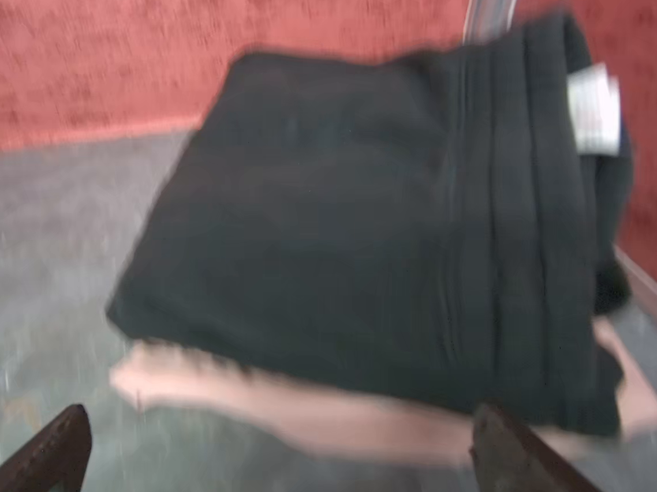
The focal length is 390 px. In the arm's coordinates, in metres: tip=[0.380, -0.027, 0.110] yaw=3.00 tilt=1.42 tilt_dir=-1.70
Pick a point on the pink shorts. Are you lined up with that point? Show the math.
Pink shorts: at (326, 419)
Spot straight below the gripper: below the picture
Gap right in the picture: about 0.017 m
Gap up in the picture: about 0.036 m
Picture right, in the arm's axes = (cos(yaw), sin(yaw)) = (cos(3.00), sin(3.00)) = (-0.990, 0.141)
Picture up, in the arm's axes = (-sin(yaw), cos(yaw)) = (-0.141, -0.990)
Move = gap right * picture right + gap up * picture up = 0.017 * (-0.990, 0.141) + 0.036 * (-0.141, -0.990) = (-0.022, -0.033) m
Target = tip + move = (0.380, -0.027) + (-0.022, -0.033) = (0.358, -0.060) m
Length of the move = sqrt((-0.022)^2 + (-0.033)^2) = 0.040 m
Lined up (within 0.02 m)? 0.040 >= 0.02, so no
